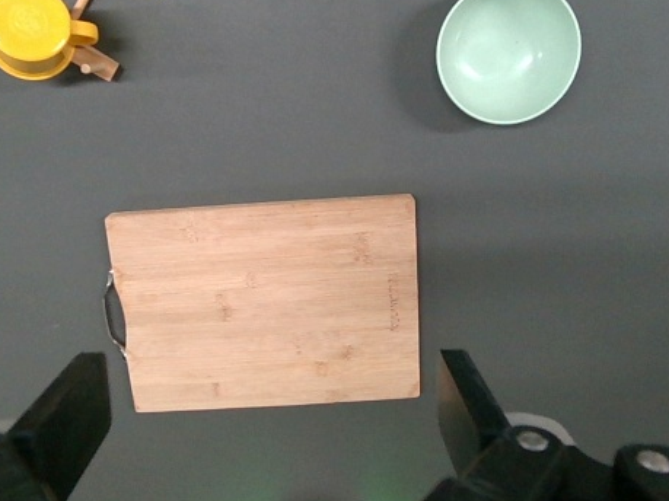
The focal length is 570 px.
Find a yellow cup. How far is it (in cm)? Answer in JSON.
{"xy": [32, 35], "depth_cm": 46.9}
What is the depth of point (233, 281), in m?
0.615
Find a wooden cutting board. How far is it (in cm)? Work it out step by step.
Location: (282, 302)
Edge pixels: (124, 313), (417, 295)
Size in the image = sqrt((417 - 124)^2 + (313 - 295)^2) = 294 px
Physical size ≈ 32.3 cm
Distance from the camera = focal length * physical size / size in the image = 570 * 32.3 / 294 = 62.6 cm
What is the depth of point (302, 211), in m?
0.599
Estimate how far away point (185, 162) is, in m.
0.601
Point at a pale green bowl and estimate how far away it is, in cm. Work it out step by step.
Location: (507, 50)
Edge pixels: (437, 50), (579, 50)
Size in the image = 579 - 437 = 142 px
Physical size ≈ 13.1 cm
Distance from the camera = focal length * physical size / size in the image = 570 * 13.1 / 142 = 52.6 cm
